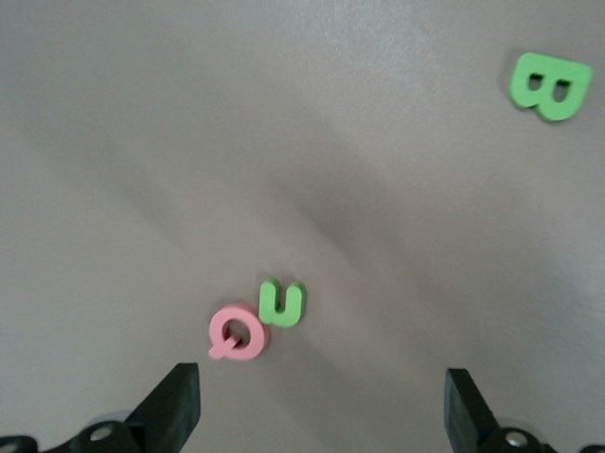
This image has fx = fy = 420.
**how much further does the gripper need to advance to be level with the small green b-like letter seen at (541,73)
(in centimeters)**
3.3

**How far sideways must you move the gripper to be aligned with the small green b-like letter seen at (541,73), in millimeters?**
right 96

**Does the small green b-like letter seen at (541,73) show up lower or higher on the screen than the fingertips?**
higher

